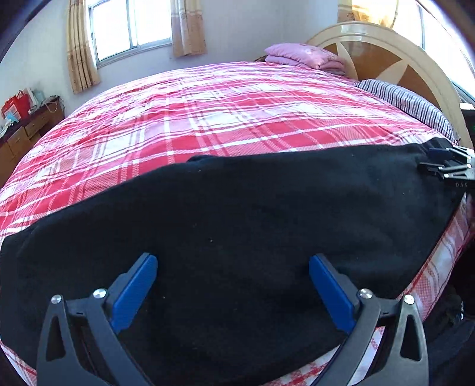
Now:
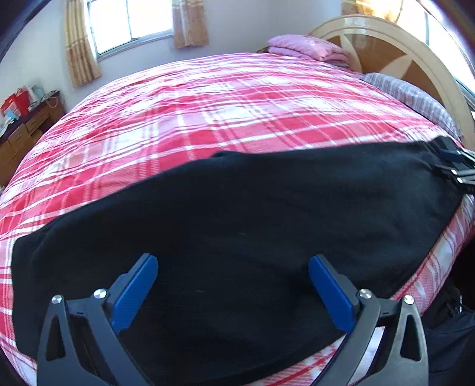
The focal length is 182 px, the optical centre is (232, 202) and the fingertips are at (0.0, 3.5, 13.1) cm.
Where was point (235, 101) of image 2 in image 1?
[224, 108]
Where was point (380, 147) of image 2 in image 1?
[371, 150]
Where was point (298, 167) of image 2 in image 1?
[279, 169]
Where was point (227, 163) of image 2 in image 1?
[202, 166]
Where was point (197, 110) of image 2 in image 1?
[184, 117]
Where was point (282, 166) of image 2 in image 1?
[261, 169]
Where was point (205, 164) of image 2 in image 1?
[180, 168]
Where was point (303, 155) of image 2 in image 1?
[285, 158]
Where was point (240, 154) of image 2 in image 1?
[219, 158]
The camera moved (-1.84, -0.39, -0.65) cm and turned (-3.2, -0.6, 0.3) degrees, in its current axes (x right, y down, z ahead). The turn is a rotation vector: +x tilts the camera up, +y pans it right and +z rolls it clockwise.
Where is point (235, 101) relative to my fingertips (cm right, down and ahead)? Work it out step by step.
Same point in image 1: (224, 108)
Lens distortion: too large to triangulate
Depth by eye ≈ 28.3 cm
Right of the camera ≈ 0.7 cm
Down from the camera ≈ -17.6 cm
From the fingertips = (right, down, depth) − fingertips = (0.7, -17.6, 28.3) − (0.0, 3.5, 13.1) = (0.7, -21.1, 15.2) cm
Between the fingers? no
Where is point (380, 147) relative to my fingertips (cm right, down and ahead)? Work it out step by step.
Same point in image 1: (371, 150)
Lens distortion: too large to triangulate
Depth by eye ≈ 17.0 cm
Right of the camera ≈ 19.4 cm
Down from the camera ≈ -7.2 cm
From the fingertips = (right, down, depth) − fingertips = (19.4, -7.2, 17.0) − (0.0, 3.5, 13.1) = (19.4, -10.7, 3.9) cm
Between the fingers? no
